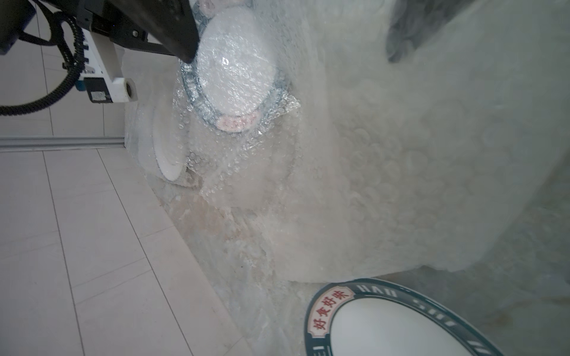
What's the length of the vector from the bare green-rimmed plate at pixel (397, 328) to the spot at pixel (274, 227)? 163 mm
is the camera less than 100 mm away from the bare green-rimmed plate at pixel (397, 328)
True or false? False
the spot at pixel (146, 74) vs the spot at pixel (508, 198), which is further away The spot at pixel (146, 74)
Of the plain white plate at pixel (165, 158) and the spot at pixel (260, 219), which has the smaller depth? The spot at pixel (260, 219)
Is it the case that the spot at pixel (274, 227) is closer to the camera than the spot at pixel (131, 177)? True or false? True
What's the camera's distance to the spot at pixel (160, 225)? 536 mm
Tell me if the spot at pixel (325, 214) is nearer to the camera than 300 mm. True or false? True
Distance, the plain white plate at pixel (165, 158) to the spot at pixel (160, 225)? 184 mm
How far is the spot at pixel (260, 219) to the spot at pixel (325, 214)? 107 mm
